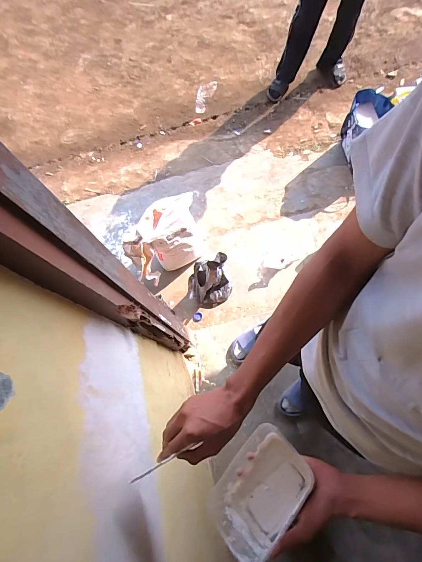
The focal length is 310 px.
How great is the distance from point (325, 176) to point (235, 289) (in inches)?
31.11

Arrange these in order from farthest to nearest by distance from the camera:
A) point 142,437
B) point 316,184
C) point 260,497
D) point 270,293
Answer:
point 316,184, point 270,293, point 142,437, point 260,497

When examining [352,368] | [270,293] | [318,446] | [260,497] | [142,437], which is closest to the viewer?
[352,368]

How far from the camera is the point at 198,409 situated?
44.9cm

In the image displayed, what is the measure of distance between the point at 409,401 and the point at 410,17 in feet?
8.94

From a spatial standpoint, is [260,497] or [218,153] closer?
[260,497]

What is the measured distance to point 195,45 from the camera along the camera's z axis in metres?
1.98

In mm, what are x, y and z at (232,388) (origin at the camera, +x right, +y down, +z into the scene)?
(32, 159, 464)

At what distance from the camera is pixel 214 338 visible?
4.688 ft

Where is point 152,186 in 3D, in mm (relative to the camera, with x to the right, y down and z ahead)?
(-325, -528, 1751)

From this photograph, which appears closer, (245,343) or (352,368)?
(352,368)

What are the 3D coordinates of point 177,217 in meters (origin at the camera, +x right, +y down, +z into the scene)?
(-0.142, -0.270, 1.340)

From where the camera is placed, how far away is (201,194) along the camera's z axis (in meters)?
1.72

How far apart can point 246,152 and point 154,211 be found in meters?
0.74

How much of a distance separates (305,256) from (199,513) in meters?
1.16

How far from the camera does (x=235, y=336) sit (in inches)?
56.67

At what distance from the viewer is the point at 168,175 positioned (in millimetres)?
1771

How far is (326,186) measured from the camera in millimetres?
1664

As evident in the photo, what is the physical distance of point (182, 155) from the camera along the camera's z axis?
5.905 ft

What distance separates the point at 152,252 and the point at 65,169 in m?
0.97

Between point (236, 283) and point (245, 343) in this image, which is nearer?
point (245, 343)

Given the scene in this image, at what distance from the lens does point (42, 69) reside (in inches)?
80.74

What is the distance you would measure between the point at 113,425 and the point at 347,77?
2.27m
